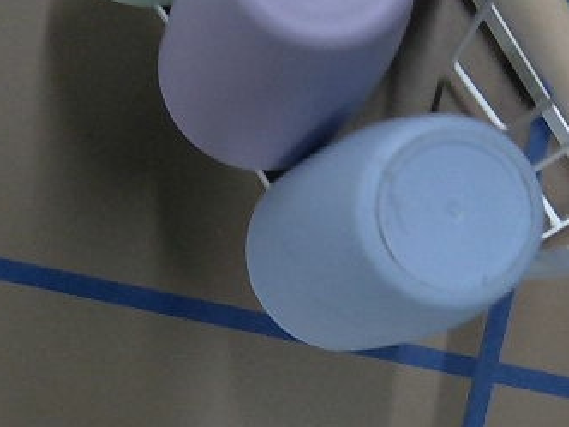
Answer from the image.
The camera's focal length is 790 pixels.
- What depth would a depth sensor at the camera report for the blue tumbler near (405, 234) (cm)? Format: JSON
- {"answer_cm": 19.7}
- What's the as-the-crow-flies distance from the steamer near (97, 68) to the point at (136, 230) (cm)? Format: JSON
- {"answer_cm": null}
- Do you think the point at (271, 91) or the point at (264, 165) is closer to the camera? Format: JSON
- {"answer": "point at (271, 91)"}
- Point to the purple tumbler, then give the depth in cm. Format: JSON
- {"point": [285, 19], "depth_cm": 20.4}
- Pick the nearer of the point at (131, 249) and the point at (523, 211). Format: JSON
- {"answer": "point at (523, 211)"}
